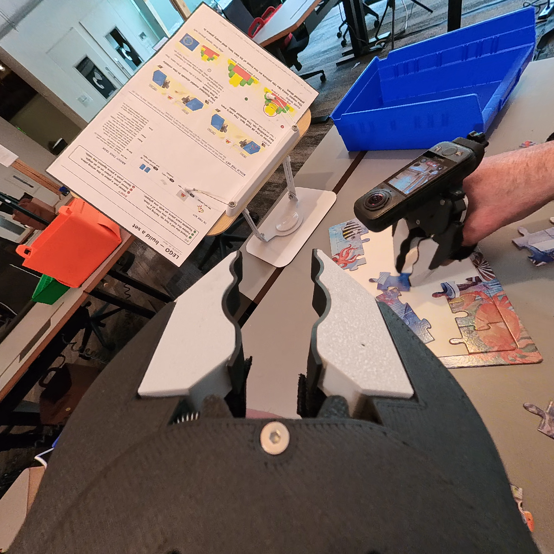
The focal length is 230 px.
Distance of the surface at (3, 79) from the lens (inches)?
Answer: 183.7
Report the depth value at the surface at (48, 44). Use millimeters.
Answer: 4329
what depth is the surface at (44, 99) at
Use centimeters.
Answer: 499.2
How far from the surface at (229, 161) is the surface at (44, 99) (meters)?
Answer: 7.608
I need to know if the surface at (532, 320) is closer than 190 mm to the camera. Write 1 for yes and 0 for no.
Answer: 0
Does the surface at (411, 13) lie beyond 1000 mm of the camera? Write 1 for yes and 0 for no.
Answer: 1
